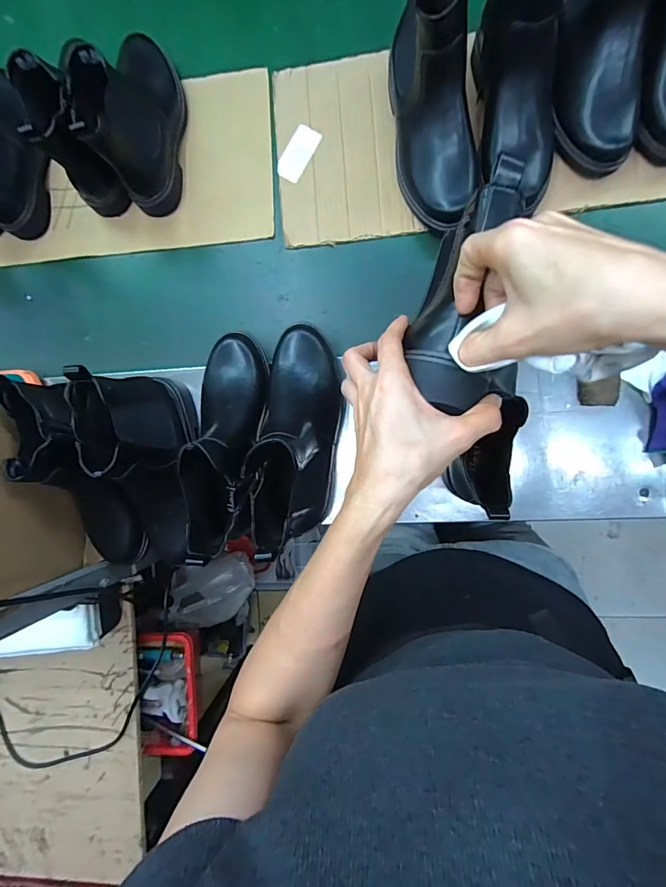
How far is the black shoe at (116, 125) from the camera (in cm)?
54.8
